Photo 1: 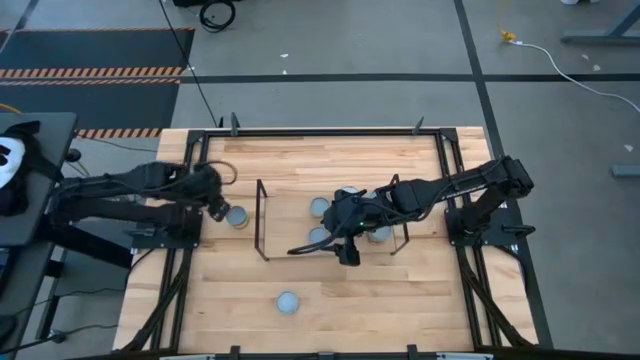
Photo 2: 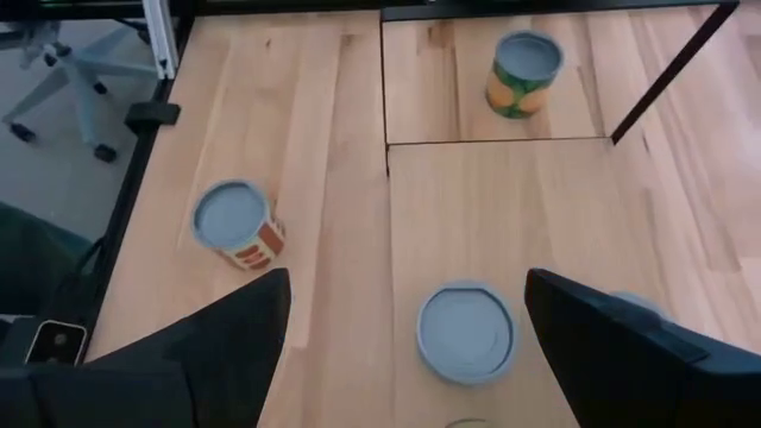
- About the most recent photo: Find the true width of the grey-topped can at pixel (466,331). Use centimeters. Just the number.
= 6.3
